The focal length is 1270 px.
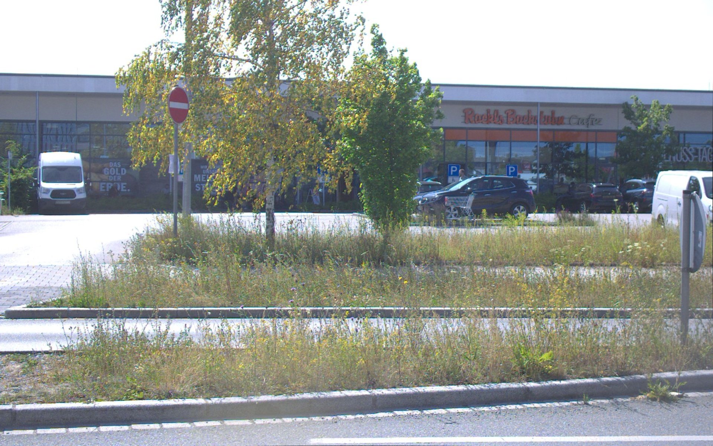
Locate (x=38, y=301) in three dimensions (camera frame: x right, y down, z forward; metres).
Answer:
(-3.69, 0.97, 14.90)

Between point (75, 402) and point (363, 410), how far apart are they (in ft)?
5.70

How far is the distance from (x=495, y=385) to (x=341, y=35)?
1365 cm

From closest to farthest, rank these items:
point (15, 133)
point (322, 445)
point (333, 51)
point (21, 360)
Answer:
point (322, 445), point (21, 360), point (333, 51), point (15, 133)

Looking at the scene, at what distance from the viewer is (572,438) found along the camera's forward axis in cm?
734

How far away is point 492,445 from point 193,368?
85.5 inches

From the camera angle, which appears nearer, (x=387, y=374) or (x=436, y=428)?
(x=436, y=428)

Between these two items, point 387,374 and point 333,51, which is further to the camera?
point 333,51

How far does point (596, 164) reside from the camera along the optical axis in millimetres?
76428

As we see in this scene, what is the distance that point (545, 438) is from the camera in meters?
7.36

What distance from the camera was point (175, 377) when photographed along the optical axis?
808 centimetres

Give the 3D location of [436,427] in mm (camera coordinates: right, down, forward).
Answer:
(484, 1224, 7500)

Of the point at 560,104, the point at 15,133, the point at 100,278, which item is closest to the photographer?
the point at 100,278

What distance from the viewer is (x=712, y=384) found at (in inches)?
345

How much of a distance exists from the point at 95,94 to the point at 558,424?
60.5 m

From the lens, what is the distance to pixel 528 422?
25.7 ft

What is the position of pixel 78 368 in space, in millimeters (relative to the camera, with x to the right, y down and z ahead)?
(-1944, 1052, 8972)

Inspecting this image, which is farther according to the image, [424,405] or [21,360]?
[21,360]

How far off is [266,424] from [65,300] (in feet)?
23.7

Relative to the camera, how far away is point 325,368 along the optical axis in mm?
8100

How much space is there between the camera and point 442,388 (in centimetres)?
831

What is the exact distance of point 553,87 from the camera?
6641cm

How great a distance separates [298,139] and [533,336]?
12612 mm
